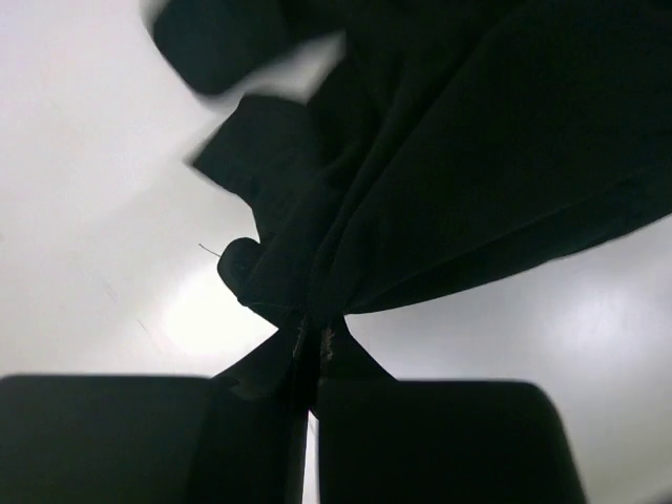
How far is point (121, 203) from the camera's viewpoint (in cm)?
30.8

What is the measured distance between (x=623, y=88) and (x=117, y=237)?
0.340 m

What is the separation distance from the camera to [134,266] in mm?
310

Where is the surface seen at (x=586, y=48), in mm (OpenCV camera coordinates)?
(135, -111, 219)

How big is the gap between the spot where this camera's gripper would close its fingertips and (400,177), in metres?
0.103

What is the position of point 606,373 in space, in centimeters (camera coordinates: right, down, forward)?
(19.5, 8.5, 29.4)

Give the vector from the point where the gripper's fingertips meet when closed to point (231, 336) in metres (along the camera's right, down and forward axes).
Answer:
(-0.072, 0.044, 0.160)

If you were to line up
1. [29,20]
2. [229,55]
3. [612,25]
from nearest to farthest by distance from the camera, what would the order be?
[612,25]
[229,55]
[29,20]

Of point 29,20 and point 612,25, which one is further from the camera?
point 29,20

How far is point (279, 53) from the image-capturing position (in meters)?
0.275

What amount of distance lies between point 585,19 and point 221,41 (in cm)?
21.7

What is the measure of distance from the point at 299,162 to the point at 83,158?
0.175m

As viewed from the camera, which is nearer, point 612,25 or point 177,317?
point 612,25

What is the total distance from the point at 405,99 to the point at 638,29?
0.124 m

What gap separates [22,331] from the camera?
0.318m

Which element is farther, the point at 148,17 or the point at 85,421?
the point at 148,17

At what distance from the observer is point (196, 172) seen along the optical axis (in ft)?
0.997

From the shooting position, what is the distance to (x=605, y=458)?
0.976 feet

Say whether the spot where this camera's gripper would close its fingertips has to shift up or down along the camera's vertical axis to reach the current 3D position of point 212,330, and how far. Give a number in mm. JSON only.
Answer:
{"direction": "down", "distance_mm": 39}

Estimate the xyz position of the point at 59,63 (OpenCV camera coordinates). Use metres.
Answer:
(-0.208, -0.145, 0.307)

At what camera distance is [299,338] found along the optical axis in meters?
0.101

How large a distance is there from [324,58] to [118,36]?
160mm

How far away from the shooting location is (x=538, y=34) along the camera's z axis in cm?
22.3

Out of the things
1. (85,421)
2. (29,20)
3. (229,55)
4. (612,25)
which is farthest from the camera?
(29,20)

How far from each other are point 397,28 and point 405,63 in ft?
0.076

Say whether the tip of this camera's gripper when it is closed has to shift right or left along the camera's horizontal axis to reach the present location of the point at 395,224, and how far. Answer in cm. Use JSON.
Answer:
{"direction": "right", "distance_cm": 3.7}

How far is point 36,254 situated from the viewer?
1.029 feet
